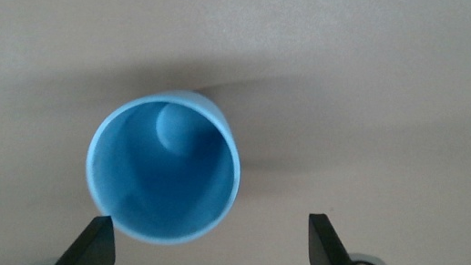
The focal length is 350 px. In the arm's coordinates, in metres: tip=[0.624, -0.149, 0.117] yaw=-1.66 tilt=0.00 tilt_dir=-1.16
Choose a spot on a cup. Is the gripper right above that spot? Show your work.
Cup: pixel (164, 167)
Where the gripper would land: (217, 170)
Gap right in the image: about -0.042 m
Gap up in the image: about -0.007 m
Image right, in the arm's axes = (cos(yaw), sin(yaw)) = (cos(-1.66), sin(-1.66)) = (-0.089, -0.996)
Image up, in the arm's axes = (-sin(yaw), cos(yaw)) = (0.996, -0.089)
Move = gap right * image right + gap up * image up = -0.042 * (-0.089, -0.996) + (-0.007) * (0.996, -0.089) = (-0.003, 0.042) m
New position = tip + move = (0.624, -0.149) + (-0.003, 0.042) = (0.621, -0.107) m
Length of the move = sqrt((-0.003)^2 + 0.042^2) = 0.042 m
Lined up (within 0.02 m)? 0.042 >= 0.02, so no
